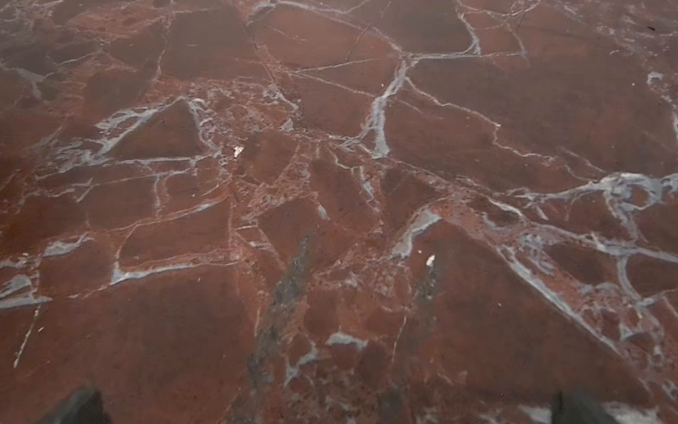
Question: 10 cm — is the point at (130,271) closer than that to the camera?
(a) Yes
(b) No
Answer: b

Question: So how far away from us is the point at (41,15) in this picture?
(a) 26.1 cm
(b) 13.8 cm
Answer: a

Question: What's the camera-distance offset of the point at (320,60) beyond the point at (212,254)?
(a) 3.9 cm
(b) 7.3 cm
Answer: b

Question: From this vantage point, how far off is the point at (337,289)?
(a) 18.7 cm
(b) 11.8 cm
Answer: a

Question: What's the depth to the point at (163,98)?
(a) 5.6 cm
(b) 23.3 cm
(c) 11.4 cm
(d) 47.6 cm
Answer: b

